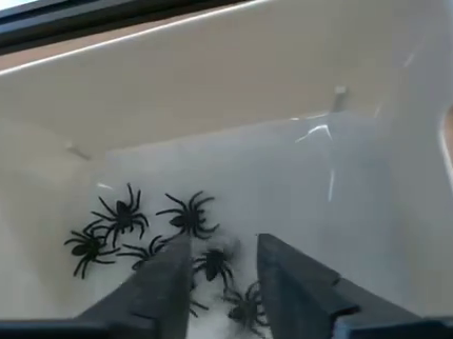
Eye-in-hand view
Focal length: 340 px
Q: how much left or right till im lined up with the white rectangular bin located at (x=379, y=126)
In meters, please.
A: right 0.077
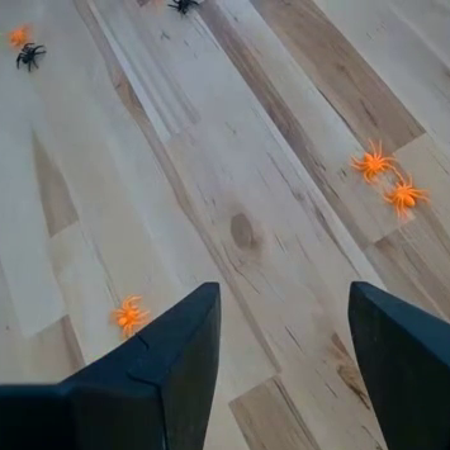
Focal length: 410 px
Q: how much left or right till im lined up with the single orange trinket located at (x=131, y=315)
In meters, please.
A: left 0.104
